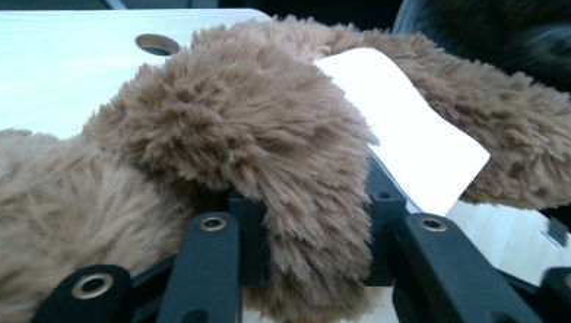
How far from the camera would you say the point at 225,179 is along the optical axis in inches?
3.17

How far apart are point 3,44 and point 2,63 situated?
30 mm

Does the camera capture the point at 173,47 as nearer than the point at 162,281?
No

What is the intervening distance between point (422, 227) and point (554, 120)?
0.278ft

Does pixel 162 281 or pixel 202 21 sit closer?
pixel 162 281

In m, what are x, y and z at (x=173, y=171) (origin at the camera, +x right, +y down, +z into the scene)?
(-0.031, 0.003, 0.085)

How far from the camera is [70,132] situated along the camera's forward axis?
229 millimetres

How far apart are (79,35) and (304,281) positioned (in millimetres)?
356

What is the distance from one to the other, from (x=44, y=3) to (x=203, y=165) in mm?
1844

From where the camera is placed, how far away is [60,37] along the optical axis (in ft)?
0.986

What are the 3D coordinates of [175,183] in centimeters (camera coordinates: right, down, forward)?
(-3.0, 0.6, 8.6)

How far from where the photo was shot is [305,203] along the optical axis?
7.7 cm

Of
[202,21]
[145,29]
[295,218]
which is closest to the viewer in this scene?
[295,218]

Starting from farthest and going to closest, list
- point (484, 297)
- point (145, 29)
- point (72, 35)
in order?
point (145, 29), point (72, 35), point (484, 297)

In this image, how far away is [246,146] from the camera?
7.8 cm

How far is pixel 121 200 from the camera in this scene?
0.269 ft

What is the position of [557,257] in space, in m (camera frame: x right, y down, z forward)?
(0.286, 0.102, 0.342)

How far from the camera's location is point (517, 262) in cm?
31.4

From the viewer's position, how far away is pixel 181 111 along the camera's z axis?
3.25 inches

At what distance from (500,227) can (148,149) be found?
381mm

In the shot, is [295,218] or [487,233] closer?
[295,218]

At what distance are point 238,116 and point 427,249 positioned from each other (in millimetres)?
52

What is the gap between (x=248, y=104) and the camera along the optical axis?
0.083 m
